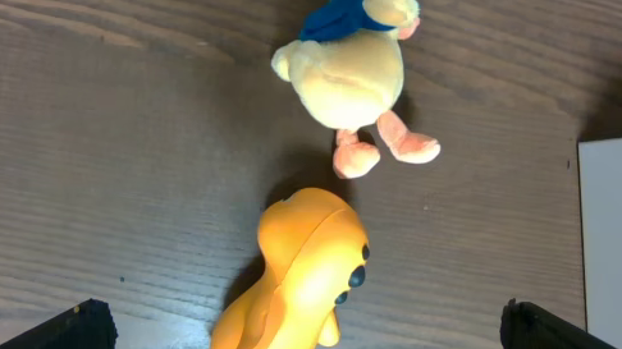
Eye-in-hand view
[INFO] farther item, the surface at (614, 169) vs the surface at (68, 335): the surface at (614, 169)
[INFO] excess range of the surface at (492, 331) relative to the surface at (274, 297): 84 millimeters
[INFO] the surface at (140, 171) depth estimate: 275 millimeters
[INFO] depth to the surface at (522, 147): 312 millimeters
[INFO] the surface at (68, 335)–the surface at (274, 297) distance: 150 millimeters
